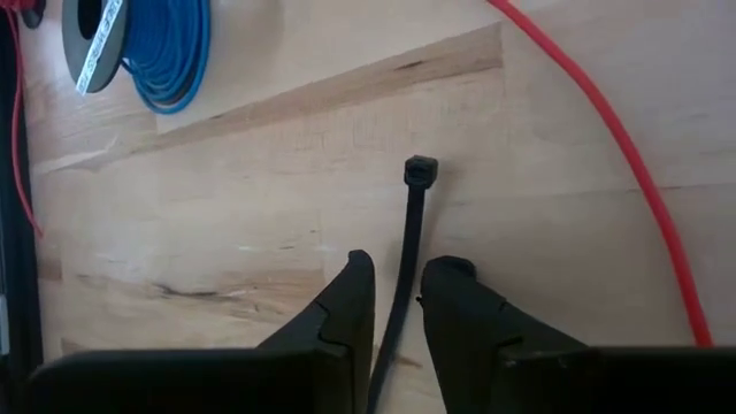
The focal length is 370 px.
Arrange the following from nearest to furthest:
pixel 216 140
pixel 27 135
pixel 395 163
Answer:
pixel 395 163 < pixel 216 140 < pixel 27 135

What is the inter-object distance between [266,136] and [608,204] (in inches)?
4.26

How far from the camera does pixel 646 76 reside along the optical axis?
0.072m

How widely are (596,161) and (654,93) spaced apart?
16 millimetres

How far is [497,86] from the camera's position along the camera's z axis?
3.50 inches

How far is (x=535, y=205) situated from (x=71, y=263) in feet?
0.981

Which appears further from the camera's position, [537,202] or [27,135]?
[27,135]

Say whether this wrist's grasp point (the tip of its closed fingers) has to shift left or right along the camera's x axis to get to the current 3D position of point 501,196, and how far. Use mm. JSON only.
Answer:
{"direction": "right", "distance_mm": 22}

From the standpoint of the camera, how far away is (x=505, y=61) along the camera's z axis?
0.287ft

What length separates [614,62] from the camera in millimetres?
75

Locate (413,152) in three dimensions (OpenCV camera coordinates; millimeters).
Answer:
(13, -15, 102)

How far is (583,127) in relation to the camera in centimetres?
7.9

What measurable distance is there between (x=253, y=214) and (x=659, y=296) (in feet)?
0.405

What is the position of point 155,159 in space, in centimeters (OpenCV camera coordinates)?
(-10.4, -2.4, 18.3)

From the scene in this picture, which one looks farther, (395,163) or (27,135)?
(27,135)

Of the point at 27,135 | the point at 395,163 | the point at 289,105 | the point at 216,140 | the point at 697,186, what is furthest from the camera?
the point at 27,135

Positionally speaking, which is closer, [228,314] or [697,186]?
[697,186]

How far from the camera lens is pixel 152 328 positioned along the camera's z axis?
0.633 feet

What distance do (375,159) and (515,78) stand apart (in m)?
0.043

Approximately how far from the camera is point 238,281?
14.9 centimetres

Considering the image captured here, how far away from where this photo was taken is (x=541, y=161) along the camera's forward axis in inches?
3.31

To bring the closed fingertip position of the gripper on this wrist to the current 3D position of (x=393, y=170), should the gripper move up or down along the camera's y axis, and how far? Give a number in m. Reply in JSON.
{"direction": "up", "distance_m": 0.029}

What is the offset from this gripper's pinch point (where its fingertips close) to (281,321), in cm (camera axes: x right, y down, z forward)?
(-4.1, 2.3, 2.6)

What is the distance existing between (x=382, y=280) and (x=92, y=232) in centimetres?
21.6

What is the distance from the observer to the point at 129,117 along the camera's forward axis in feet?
0.645

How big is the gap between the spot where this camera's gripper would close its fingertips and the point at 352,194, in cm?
2.7

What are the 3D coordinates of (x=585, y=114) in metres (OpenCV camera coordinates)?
(0.047, -0.020, 0.079)
